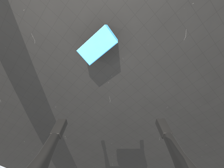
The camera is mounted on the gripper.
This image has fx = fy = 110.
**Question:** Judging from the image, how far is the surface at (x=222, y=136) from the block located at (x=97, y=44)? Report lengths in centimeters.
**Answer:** Approx. 42.0 centimeters.

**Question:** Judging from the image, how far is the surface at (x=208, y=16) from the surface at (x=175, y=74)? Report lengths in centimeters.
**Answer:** Approx. 10.7 centimeters.

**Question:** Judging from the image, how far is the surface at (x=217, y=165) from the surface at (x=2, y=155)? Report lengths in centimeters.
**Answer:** Approx. 75.9 centimeters.

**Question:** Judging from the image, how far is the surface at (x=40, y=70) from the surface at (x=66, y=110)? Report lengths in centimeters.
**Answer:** Approx. 11.5 centimeters.

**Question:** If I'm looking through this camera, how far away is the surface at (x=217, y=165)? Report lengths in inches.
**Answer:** Approx. 15.0 inches.

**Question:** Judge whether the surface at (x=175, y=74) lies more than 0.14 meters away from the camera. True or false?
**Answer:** True.

